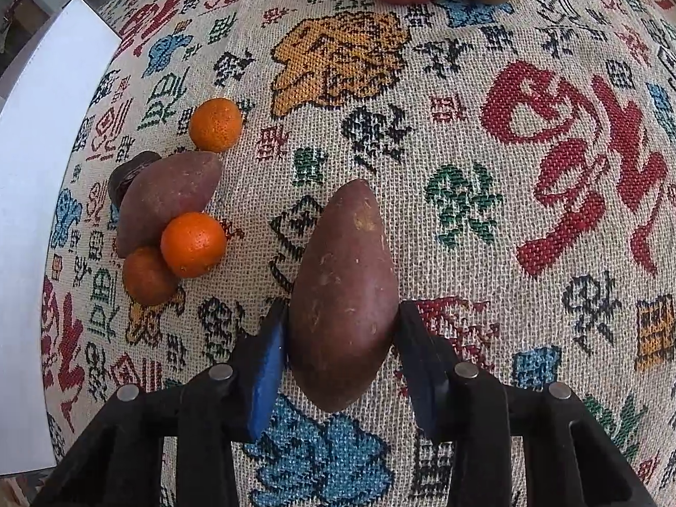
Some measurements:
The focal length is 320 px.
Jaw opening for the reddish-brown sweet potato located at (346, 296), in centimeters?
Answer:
3.7 centimeters
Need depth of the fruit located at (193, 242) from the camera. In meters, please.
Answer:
0.132 meters
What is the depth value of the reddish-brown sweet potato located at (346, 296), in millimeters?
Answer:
102 millimeters
